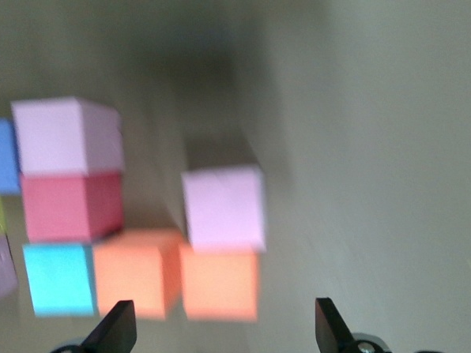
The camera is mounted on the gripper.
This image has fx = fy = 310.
Would you say the orange block near <220, 279> is less than 4 centimetres from the gripper's fingertips?
(a) Yes
(b) No
(b)

Left or right: where is the cyan block near <58, 268> relative to the jaws?
(a) left
(b) right
(a)

Compute the distance between the fingertips and the pink block near <67, 134>.
(a) 19 centimetres
(b) 9 centimetres
(c) 42 centimetres
(a)

find the forward offset of the cyan block near <58, 268> from the fingertips along the tool axis
(a) 32 centimetres
(b) 18 centimetres
(c) 10 centimetres
(d) 57 centimetres
(c)

